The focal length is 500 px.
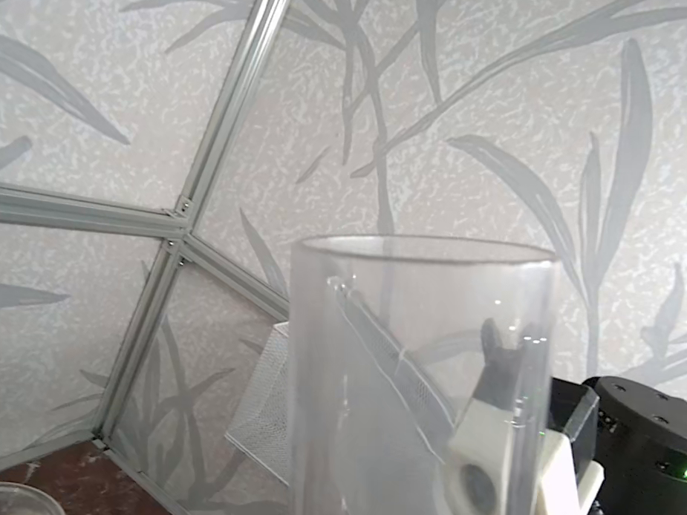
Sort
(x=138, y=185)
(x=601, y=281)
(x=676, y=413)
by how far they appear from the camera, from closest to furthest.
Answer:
(x=676, y=413) < (x=601, y=281) < (x=138, y=185)

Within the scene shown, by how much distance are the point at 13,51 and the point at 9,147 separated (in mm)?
95

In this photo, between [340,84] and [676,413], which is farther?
[340,84]

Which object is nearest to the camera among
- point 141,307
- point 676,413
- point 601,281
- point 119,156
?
point 676,413

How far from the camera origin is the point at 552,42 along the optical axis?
671mm

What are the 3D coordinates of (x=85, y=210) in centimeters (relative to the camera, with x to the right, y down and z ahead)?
(-32.2, -5.0, 64.7)

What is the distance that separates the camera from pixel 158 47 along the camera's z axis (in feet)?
2.26

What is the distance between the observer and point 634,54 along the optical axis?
635 millimetres

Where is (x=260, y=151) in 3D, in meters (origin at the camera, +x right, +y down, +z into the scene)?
(-0.130, -0.151, 0.826)

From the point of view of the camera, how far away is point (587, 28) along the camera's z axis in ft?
2.15

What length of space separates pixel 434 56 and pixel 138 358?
66.2cm

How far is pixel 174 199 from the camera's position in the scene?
2.745ft

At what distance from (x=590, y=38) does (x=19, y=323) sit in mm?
821

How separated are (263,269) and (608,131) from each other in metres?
0.52

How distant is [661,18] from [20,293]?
860 millimetres

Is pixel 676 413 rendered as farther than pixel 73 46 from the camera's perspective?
No

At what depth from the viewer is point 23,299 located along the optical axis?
67.7cm

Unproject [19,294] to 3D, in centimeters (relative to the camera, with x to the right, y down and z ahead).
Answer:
(-42.4, 4.9, 66.7)

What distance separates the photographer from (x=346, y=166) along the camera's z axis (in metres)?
0.77

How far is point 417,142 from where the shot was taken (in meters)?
0.73

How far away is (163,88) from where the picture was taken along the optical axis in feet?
2.38

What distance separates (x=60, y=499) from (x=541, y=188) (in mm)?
793

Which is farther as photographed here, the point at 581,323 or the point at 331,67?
the point at 331,67
